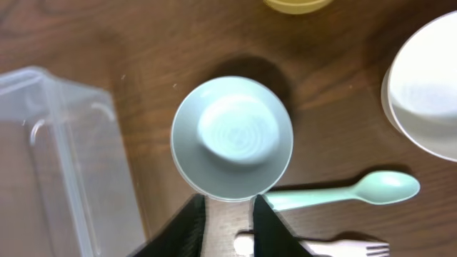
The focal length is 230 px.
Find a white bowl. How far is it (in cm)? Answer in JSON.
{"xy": [232, 135], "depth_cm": 26.8}
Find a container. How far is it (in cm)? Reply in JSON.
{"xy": [61, 146], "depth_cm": 20.8}
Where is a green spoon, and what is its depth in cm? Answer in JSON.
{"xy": [386, 188], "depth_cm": 22.6}
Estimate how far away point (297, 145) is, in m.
0.253
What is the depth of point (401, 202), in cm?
23.1
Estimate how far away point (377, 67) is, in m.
0.232
